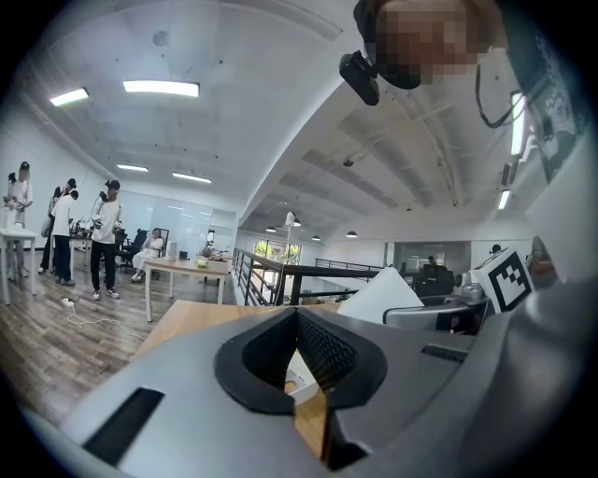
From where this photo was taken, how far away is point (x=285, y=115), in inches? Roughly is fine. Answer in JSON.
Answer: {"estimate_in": 86}
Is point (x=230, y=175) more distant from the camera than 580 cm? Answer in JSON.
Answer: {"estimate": false}
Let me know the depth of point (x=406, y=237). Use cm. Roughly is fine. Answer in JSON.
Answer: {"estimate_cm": 493}
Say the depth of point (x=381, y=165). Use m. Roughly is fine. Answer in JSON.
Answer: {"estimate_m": 3.13}
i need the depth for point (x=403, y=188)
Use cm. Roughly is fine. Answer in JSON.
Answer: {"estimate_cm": 386}
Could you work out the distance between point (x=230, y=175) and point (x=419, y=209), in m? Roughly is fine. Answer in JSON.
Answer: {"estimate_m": 7.53}
